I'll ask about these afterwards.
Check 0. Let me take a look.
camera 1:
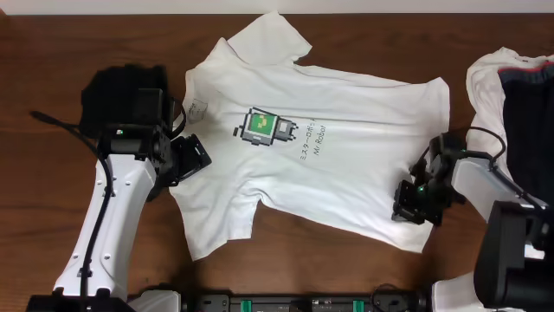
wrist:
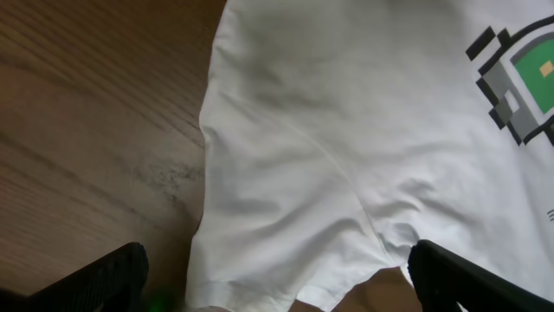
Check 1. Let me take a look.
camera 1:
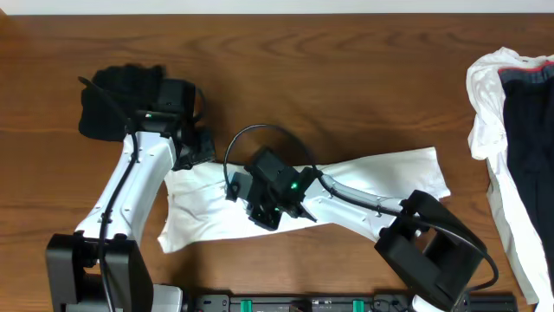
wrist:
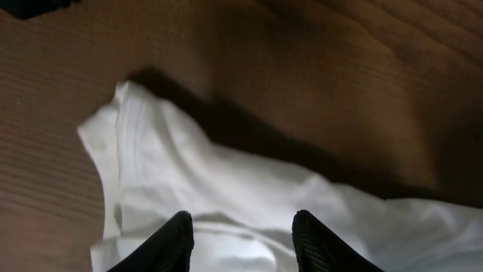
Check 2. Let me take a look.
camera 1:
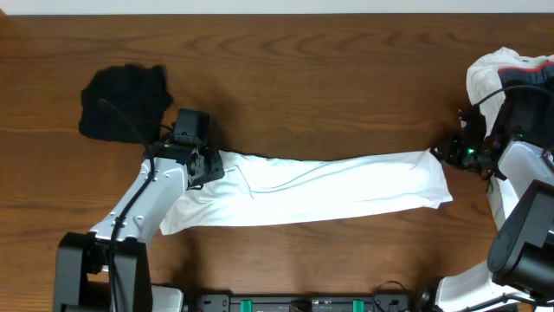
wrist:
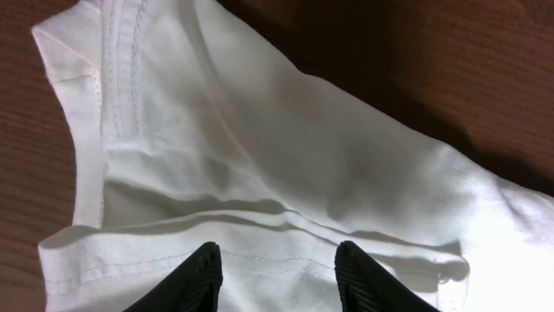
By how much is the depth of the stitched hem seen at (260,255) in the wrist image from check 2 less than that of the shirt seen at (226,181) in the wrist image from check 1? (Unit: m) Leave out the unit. 0.042
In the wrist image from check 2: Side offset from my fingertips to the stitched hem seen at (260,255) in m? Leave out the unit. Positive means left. 0.008
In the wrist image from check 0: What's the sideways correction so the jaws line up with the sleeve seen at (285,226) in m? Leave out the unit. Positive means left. -0.006
